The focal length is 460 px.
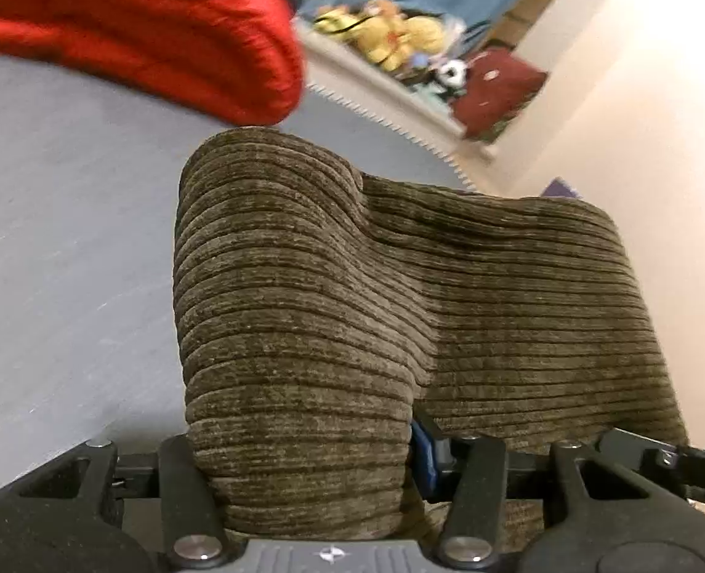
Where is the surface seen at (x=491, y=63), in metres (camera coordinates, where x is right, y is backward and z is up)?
(0.511, -1.471, 0.811)

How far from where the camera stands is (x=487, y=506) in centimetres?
7.2

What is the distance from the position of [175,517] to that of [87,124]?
559mm

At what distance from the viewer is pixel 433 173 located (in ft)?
4.138

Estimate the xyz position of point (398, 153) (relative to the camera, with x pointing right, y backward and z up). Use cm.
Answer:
(12.5, -120.3, 36.1)

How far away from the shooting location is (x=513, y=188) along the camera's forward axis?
5.308 ft

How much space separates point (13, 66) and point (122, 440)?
0.591 meters

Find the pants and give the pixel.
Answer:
(349, 311)

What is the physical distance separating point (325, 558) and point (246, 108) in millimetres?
748

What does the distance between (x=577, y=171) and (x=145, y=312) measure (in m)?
1.574

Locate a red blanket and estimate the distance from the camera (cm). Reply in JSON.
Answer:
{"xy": [146, 9], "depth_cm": 51.7}

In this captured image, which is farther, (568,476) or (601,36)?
(601,36)

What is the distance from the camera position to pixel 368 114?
1.343 m

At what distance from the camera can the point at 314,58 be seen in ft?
3.873

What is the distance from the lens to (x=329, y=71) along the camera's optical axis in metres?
1.217

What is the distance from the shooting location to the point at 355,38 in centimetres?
137.3

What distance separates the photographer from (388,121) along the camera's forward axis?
1.383 metres

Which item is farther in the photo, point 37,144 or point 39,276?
point 37,144

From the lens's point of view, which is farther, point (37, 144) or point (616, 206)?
point (616, 206)

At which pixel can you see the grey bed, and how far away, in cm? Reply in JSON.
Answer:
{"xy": [10, 237], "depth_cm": 28.9}
